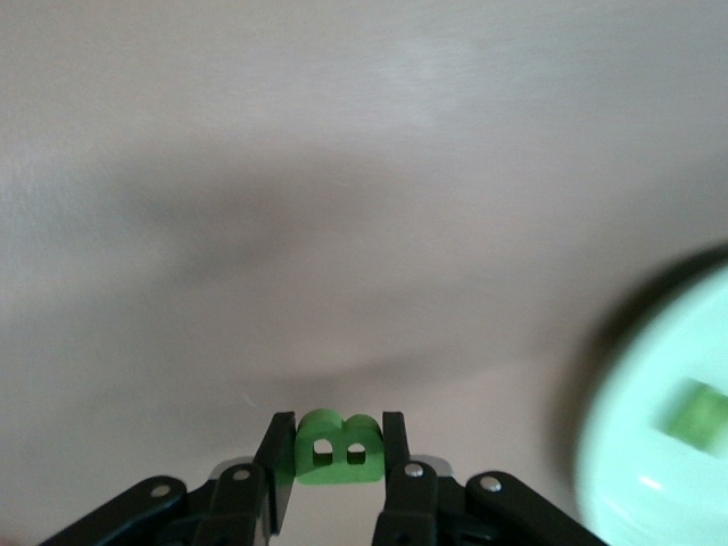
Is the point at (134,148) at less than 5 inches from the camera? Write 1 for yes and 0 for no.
0
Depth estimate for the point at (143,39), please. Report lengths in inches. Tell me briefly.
I'd estimate 6.3 inches.
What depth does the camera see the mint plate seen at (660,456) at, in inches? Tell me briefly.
Close to 9.0 inches.
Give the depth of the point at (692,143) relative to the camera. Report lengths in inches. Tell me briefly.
Roughly 7.4 inches from the viewpoint.
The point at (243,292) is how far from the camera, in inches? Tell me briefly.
About 7.5 inches.
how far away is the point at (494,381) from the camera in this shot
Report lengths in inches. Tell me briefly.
8.4 inches.
